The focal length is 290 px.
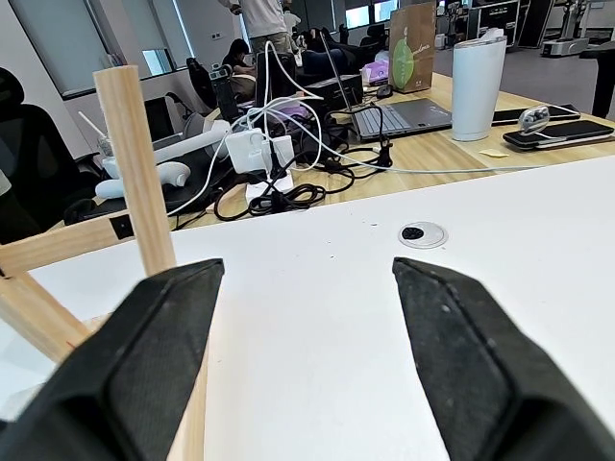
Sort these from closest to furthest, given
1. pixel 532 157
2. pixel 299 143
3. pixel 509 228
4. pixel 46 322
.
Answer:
pixel 46 322, pixel 509 228, pixel 532 157, pixel 299 143

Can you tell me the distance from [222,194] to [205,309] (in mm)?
535

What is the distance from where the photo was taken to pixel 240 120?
0.60 meters

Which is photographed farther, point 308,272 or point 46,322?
point 308,272

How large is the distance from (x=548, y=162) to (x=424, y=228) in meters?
0.27

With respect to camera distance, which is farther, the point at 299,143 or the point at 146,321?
the point at 299,143

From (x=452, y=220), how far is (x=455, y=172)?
16.8cm

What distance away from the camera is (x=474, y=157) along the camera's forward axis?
0.54 meters

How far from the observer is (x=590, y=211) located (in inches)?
13.28

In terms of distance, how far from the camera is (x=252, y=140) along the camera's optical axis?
1.904 ft

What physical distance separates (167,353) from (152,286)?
16 millimetres

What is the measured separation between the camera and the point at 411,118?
77.4cm

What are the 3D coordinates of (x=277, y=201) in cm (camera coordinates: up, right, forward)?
(8.0, -5.1, 49.6)

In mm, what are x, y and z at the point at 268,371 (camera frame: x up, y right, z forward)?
(-103, -32, 243)

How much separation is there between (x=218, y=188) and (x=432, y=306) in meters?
0.59

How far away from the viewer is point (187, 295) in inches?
3.03

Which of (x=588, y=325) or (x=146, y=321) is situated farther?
(x=588, y=325)

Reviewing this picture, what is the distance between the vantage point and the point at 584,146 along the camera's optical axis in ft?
1.59

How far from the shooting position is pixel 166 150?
24.46 inches

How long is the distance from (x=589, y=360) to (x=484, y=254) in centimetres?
13.1

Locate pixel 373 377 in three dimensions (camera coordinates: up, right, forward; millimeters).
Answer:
(-101, 51, 227)

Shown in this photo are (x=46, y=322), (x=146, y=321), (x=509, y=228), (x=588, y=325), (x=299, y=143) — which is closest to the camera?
(x=146, y=321)

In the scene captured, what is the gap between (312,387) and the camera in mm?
228
